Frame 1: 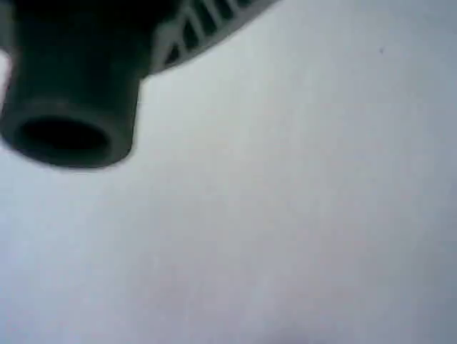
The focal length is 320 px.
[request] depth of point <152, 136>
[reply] 22.7 cm
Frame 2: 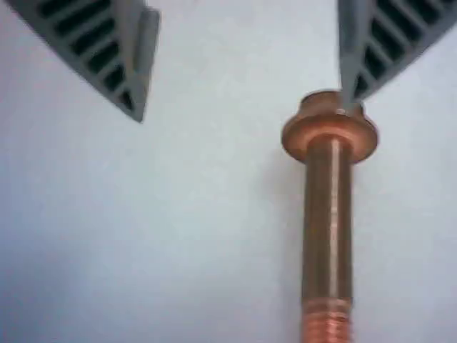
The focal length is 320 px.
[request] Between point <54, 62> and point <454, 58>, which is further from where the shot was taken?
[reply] Point <54, 62>
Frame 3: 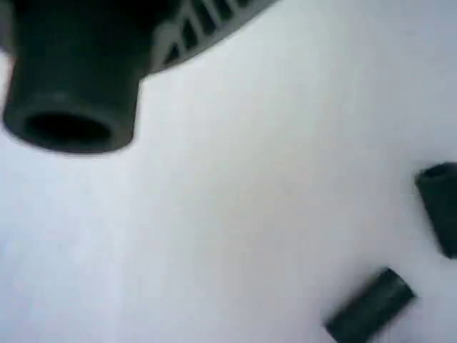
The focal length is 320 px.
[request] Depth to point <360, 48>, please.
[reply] 29.4 cm
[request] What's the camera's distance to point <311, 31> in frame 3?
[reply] 29.7 cm
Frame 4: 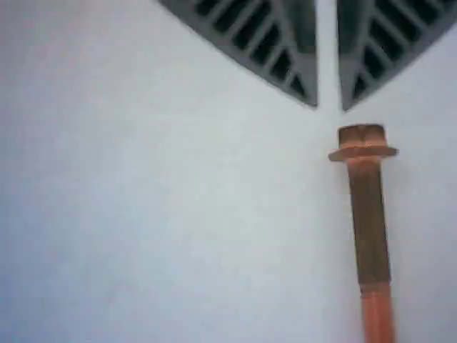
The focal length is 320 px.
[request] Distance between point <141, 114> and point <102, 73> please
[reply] 3.3 cm
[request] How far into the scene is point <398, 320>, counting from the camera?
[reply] 24.4 cm
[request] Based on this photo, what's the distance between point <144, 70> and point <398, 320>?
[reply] 25.5 cm
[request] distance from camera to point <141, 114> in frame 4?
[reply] 20.8 cm
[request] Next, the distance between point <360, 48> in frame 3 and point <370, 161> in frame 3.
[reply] 10.3 cm
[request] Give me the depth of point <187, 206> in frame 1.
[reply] 22.3 cm
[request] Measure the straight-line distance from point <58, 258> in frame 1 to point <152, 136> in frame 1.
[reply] 10.6 cm
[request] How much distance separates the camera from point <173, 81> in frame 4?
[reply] 20.4 cm
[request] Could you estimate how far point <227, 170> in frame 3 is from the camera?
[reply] 27.9 cm
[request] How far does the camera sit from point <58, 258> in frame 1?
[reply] 22.6 cm
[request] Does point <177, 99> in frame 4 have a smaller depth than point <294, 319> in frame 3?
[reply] Yes
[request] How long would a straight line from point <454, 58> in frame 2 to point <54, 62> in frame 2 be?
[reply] 18.1 cm
